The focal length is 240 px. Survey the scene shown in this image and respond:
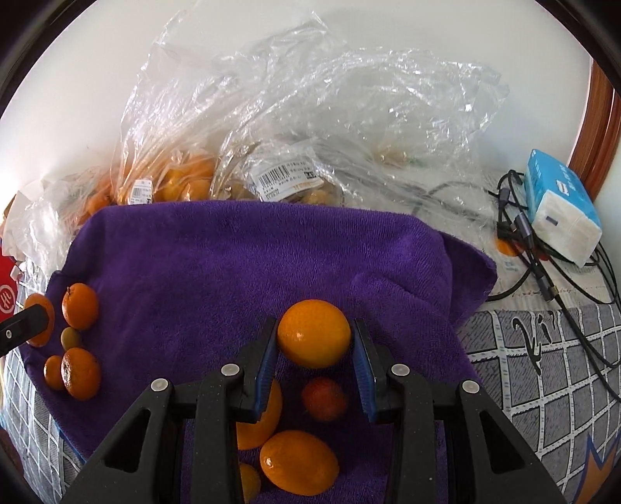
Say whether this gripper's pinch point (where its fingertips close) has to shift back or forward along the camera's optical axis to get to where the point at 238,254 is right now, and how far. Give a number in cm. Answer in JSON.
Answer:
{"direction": "forward", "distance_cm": 4.0}

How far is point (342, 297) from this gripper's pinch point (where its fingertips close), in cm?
2.7

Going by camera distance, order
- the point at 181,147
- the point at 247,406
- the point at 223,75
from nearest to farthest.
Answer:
the point at 247,406 → the point at 223,75 → the point at 181,147

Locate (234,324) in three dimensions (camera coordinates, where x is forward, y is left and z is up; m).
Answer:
(0.139, 0.050, -0.037)

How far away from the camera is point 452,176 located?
0.189 m

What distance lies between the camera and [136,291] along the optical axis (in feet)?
0.514

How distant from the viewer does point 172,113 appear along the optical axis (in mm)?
196

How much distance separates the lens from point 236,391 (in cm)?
6.9

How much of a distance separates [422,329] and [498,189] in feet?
0.767

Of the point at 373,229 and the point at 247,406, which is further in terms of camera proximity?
the point at 373,229

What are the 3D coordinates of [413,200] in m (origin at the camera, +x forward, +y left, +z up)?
(0.178, -0.081, 0.052)

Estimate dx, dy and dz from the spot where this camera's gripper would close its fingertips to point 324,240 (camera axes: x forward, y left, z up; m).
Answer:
(0.024, -0.005, 0.052)

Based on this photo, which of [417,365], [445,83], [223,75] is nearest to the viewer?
[417,365]

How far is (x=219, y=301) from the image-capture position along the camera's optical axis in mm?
148

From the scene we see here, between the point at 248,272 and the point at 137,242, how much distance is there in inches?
5.08

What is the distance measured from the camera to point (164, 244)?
0.179 metres

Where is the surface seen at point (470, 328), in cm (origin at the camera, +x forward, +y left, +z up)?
(12.1, -9.5, -4.0)

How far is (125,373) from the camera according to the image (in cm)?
11.6

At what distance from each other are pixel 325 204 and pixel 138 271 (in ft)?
0.563

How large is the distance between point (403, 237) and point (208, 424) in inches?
5.26

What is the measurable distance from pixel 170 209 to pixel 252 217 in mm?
78

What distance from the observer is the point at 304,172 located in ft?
0.568

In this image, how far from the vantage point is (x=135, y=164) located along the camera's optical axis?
219mm

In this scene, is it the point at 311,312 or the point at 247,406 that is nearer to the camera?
the point at 247,406

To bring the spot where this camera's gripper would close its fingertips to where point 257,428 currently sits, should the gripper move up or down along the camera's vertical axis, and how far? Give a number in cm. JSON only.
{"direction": "down", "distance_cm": 3.3}

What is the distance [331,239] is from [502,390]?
5.76 inches
